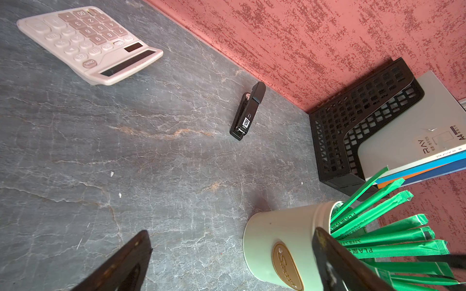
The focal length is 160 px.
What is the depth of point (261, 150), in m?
0.405
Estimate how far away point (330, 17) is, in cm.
39.6
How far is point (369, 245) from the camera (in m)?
0.218
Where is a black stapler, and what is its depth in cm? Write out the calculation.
Pixel: (251, 99)
Edge pixels: (234, 137), (259, 81)
Apparent span = √((259 − 234)² + (137 − 81)²) = 61 px
True span ≈ 14.8 cm
Distance = focal length × true span / apparent span = 160 × 14.8 / 61 = 38.8 cm
